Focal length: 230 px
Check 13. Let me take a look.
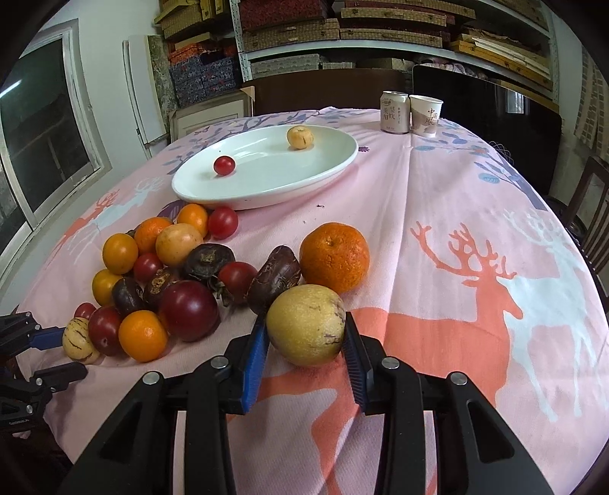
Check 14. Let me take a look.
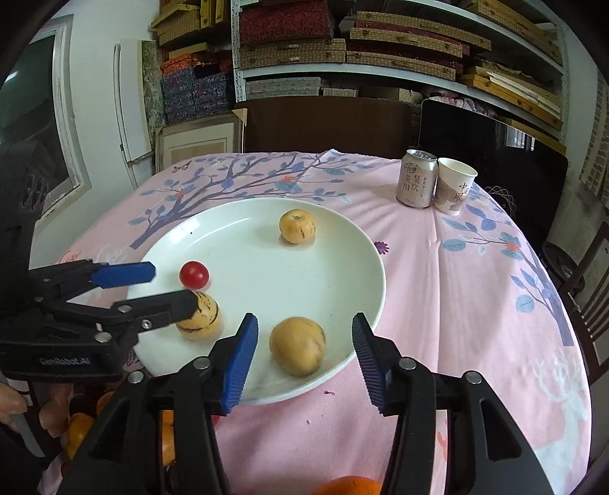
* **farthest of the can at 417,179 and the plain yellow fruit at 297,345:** The can.
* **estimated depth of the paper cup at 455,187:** 31.0 centimeters.
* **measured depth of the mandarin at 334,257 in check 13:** 13.7 centimeters.
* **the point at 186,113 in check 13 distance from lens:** 117.5 centimeters.
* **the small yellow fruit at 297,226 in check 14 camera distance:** 25.9 centimeters.
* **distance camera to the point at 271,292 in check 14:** 22.9 centimeters.
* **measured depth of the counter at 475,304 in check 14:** 20.0 centimeters.
